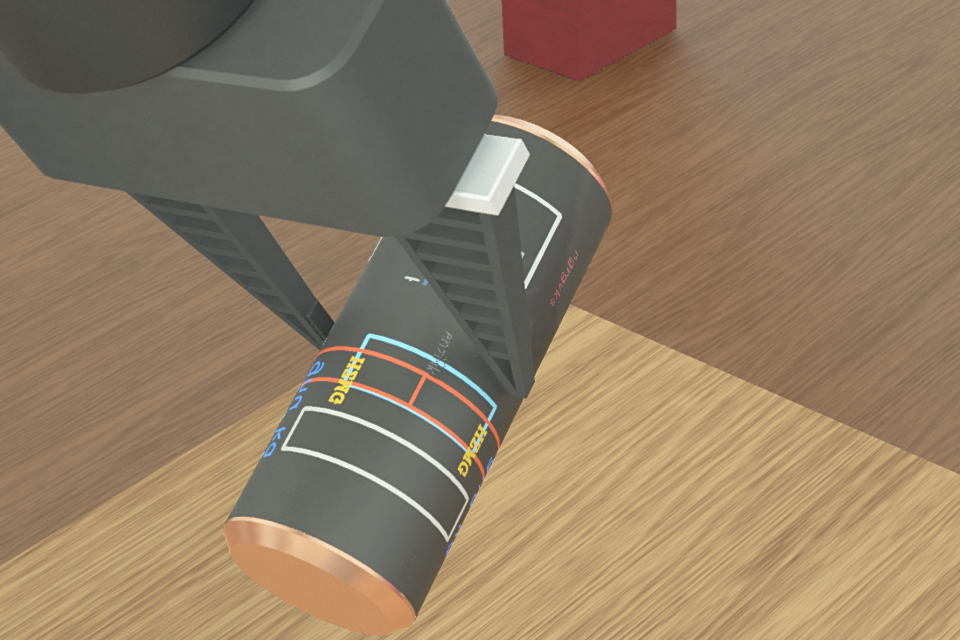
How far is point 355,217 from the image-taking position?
0.401 meters

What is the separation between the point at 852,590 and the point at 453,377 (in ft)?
1.430

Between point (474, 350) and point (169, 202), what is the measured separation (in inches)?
3.31

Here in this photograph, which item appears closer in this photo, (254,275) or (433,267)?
(433,267)

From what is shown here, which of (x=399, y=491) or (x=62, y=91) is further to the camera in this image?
(x=399, y=491)

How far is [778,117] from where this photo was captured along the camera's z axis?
3.090 meters

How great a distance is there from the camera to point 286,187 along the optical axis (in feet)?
1.324

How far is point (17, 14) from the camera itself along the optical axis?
1.201 feet

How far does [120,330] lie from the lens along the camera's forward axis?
2.655 meters

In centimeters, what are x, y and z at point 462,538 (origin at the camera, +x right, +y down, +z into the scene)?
(-0.8, 10.2, 91.6)

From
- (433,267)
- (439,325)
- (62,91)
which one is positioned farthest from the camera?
(439,325)

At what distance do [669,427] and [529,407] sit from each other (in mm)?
73

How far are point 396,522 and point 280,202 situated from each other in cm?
9.7

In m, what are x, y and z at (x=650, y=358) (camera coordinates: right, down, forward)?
(0.090, 0.020, 1.034)

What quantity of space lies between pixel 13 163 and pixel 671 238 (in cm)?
105.7

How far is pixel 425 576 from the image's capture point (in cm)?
48.0

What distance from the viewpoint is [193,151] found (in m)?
0.408

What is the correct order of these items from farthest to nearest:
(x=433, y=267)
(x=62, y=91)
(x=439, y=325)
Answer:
(x=439, y=325) > (x=433, y=267) > (x=62, y=91)

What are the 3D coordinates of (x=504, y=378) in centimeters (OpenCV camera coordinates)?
(0.6, 1.5, 48.9)

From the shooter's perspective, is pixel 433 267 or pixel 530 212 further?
pixel 530 212

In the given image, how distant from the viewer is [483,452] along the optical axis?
49.3cm

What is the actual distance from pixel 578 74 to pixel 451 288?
2796mm

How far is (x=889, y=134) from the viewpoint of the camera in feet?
9.922
